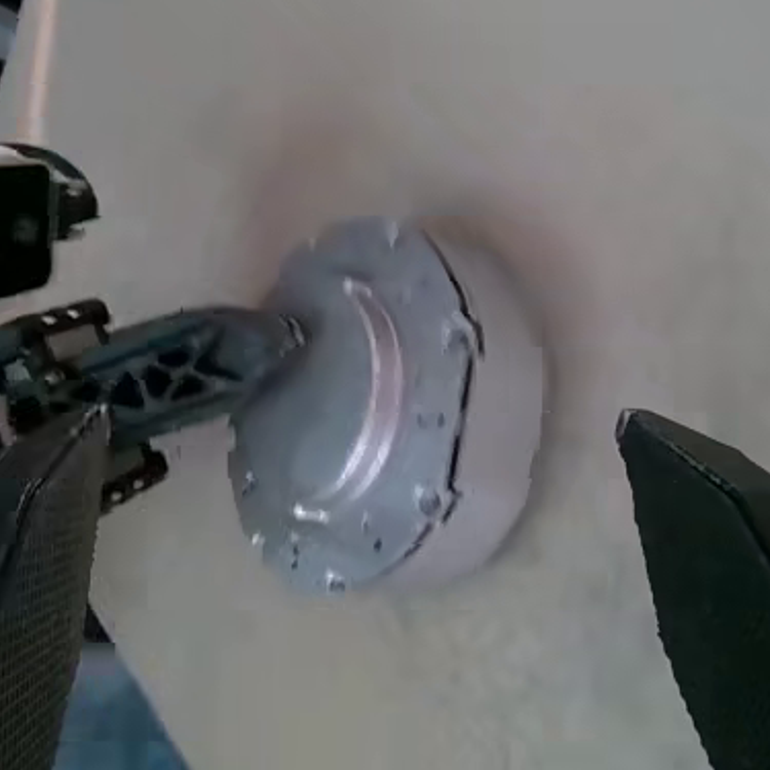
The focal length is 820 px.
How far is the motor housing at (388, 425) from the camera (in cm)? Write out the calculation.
Real size ≈ 8.8 cm
Edges: (339, 592), (444, 238)
Size in the image = √((444 − 339)² + (592 − 238)²) = 369 px
Distance = focal length × real size ÷ size in the image = 820 × 8.8 ÷ 369 = 19.6 cm
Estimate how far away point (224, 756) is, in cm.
26.0
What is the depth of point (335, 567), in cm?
19.2
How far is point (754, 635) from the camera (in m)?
0.071
